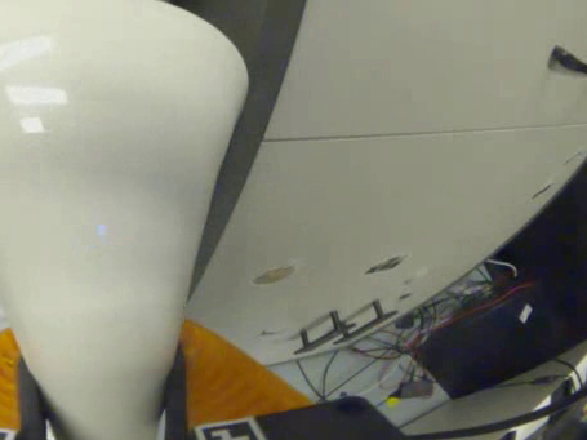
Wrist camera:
1. Could you estimate how far the cabinet at <439, 80> is from the camera? No need to be exact.
around 171mm
2. What distance separates the spot at <365, 227> from the camera? No need to be exact.
around 289mm
3. How big is the depth gap between the spot at <288, 210> and the spot at <57, 404>? No need to be exact.
around 137mm
4. What depth does the camera see the spot at <219, 18> at? No need to be exact.
around 116mm
5. What is the depth value of the spot at <250, 107>? No need to be exact.
around 145mm
6. Measured from the camera, is the spot at <34, 412> farther than the spot at <223, 169>?
no
